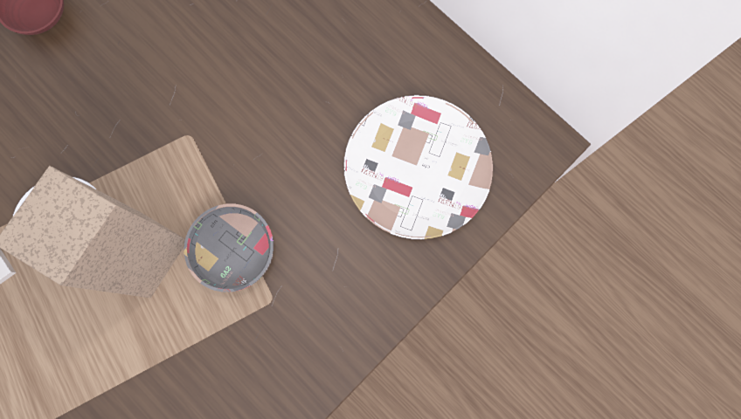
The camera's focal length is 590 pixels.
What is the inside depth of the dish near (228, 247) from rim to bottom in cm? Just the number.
2
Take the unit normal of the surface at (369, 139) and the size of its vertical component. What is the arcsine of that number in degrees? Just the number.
68
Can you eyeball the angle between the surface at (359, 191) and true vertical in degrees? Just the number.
64
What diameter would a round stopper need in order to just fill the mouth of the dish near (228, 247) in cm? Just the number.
11
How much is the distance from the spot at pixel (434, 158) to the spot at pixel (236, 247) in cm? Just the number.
29
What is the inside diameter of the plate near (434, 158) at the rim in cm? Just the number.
19
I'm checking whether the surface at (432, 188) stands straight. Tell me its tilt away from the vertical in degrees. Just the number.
90
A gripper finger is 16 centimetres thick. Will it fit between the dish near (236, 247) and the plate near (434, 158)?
No.
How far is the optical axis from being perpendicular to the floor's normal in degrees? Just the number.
79
